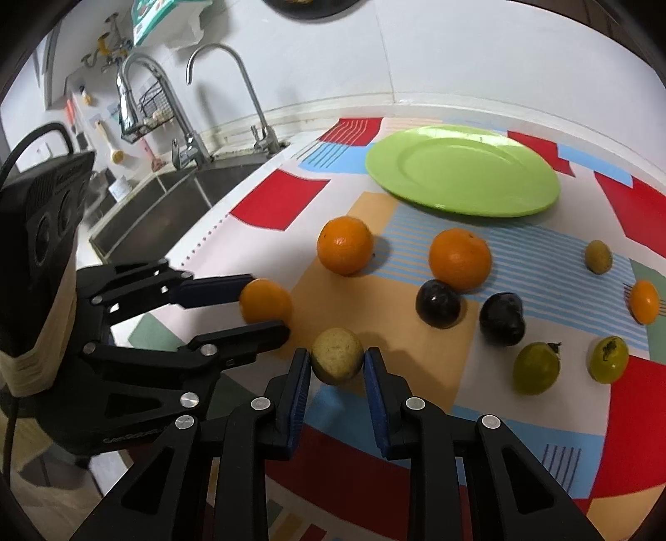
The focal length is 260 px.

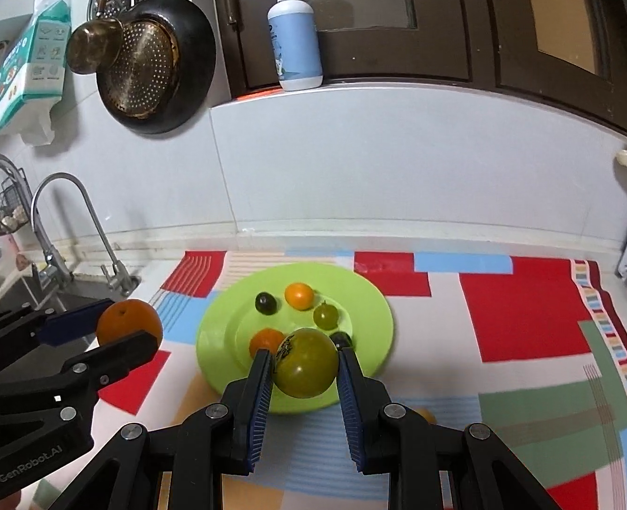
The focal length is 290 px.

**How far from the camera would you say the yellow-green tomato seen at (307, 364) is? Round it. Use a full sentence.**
The range from the camera to the yellow-green tomato seen at (307, 364) is 4 in.

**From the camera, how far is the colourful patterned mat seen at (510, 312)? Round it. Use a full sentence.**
From the lens, the colourful patterned mat seen at (510, 312) is about 12 in away.

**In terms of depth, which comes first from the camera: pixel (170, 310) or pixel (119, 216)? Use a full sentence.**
In the depth comparison of pixel (170, 310) and pixel (119, 216), the closer one is pixel (170, 310).

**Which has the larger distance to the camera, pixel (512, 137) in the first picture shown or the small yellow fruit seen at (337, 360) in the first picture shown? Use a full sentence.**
Comparing pixel (512, 137) in the first picture shown with the small yellow fruit seen at (337, 360) in the first picture shown, the object at greater depth is pixel (512, 137) in the first picture shown.

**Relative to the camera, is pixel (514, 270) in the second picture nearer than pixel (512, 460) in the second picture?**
no

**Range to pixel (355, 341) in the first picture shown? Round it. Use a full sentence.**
The range from the camera to pixel (355, 341) in the first picture shown is 5 in.

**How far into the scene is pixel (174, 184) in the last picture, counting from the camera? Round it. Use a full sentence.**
From where the picture was taken, pixel (174, 184) in the last picture is about 17 in away.

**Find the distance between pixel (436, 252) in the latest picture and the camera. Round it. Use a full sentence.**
The range from the camera to pixel (436, 252) in the latest picture is 15 in.

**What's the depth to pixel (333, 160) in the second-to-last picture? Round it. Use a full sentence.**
The depth of pixel (333, 160) in the second-to-last picture is 12 in.

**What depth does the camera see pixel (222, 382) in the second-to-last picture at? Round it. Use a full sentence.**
From where the picture was taken, pixel (222, 382) in the second-to-last picture is about 6 in away.

